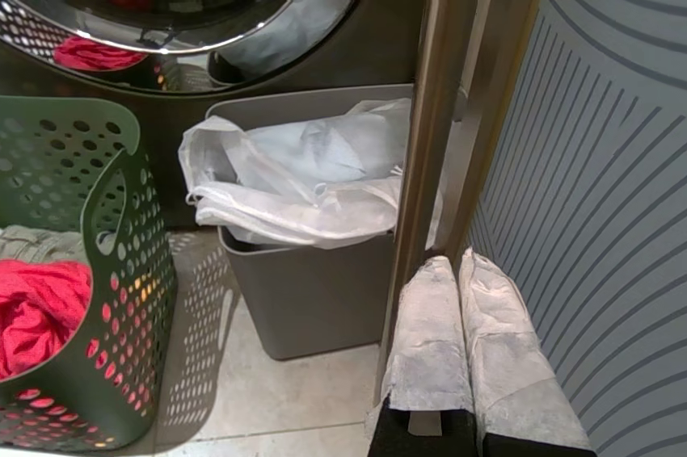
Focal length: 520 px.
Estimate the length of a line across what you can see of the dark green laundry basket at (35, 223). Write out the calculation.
Physical size ≈ 41.8 cm
Edges: (35, 98), (35, 447)
Apparent size = 447 - 98 = 349 px
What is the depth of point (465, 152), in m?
0.407
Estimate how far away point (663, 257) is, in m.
0.239
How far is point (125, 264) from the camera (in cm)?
59.0
